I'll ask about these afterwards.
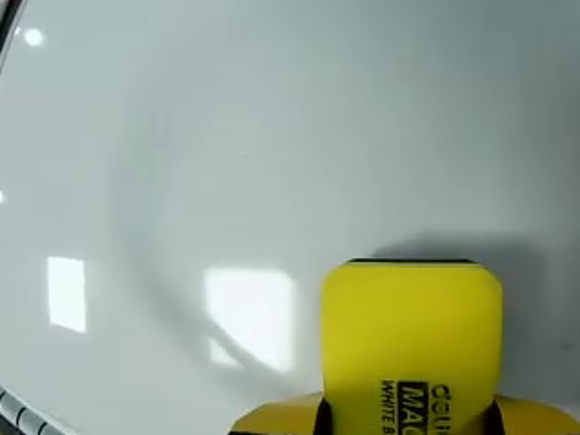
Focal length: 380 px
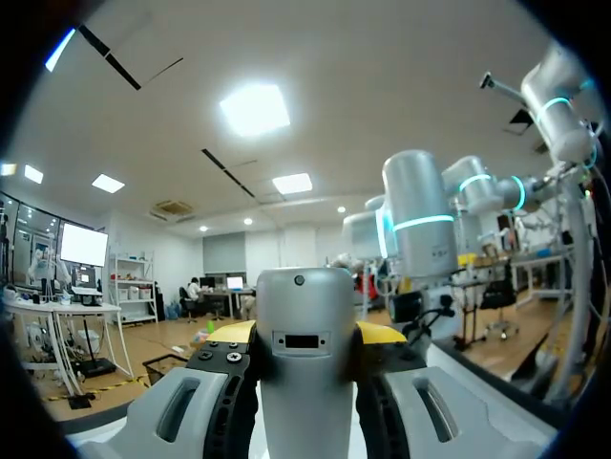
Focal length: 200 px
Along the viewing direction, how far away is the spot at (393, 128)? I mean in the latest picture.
212.8 centimeters

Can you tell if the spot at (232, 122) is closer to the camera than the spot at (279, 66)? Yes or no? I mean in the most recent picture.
No

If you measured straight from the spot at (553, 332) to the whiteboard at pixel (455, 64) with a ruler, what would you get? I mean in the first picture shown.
10.6 centimeters

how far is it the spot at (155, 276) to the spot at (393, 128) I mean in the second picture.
569.5 centimeters

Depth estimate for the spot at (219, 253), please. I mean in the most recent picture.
547.0 centimeters

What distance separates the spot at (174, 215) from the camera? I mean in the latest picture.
404.1 centimeters

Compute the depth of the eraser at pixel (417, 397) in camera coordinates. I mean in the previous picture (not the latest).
8.7 centimeters

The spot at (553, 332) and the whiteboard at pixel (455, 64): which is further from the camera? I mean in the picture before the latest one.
The whiteboard at pixel (455, 64)

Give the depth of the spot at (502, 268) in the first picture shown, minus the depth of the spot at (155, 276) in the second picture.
-376.5 centimeters

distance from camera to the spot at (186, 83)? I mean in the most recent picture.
117.8 centimeters

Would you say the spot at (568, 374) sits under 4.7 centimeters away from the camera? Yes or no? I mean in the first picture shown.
No

